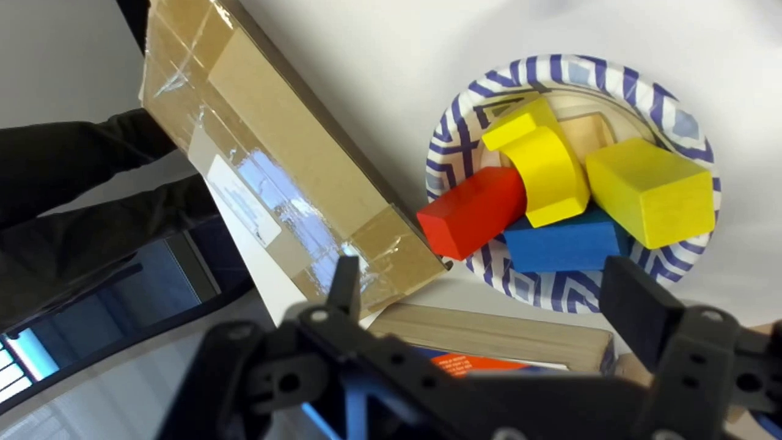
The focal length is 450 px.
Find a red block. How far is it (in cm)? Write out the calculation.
Location: (473, 210)
Edge pixels: (457, 185), (493, 238)
Apparent span = sqrt((493 - 457)^2 + (238 - 185)^2) = 64 px
Actual span ≈ 3.8 cm
Depth = focal length * actual span / apparent span = 450 * 3.8 / 64 = 26.7 cm
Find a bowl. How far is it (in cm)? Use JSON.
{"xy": [526, 70], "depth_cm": 21.2}
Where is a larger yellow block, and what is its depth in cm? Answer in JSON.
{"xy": [654, 189], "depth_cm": 18.7}
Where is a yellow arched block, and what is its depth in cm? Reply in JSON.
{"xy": [550, 171], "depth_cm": 23.6}
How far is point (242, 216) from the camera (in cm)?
37.6
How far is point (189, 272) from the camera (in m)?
2.284
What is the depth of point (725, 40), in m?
0.202
